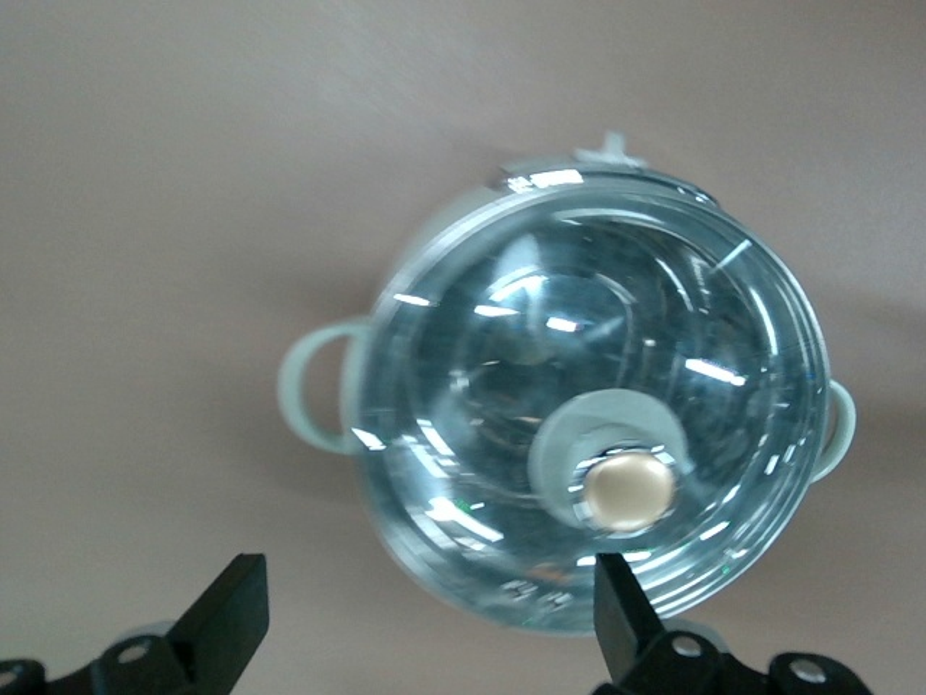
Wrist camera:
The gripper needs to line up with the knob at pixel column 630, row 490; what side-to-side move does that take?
7.7cm right
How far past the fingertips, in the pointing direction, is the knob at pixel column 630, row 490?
Roughly 6.5cm
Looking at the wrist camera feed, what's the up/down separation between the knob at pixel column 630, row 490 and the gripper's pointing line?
0.1cm up
